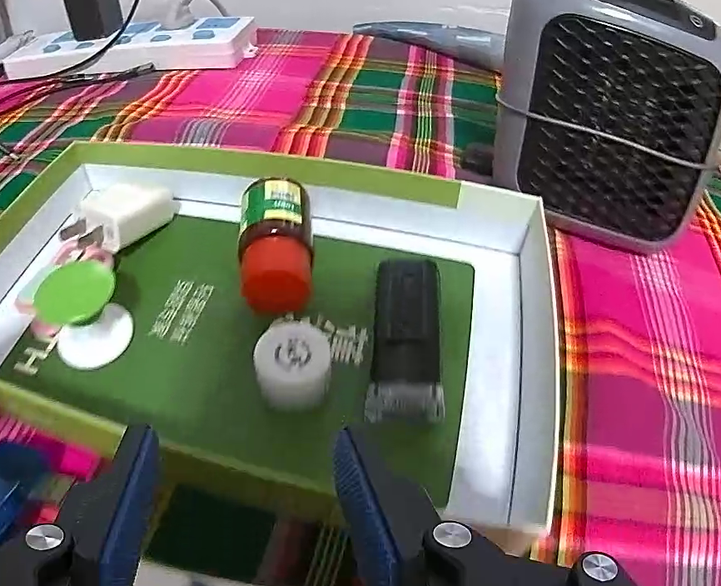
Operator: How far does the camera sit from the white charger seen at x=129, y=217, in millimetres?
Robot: The white charger seen at x=129, y=217 sits about 209 millimetres away.
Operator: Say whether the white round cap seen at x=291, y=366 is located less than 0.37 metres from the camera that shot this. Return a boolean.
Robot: true
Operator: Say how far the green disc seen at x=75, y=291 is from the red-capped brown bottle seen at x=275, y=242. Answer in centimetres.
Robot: My estimate is 7.9 centimetres.
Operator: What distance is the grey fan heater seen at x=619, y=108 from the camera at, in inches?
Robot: Approximately 7.8 inches.
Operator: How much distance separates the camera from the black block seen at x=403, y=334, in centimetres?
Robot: That's 17.6 centimetres.
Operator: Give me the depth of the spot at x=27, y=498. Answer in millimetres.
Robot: 131 millimetres.
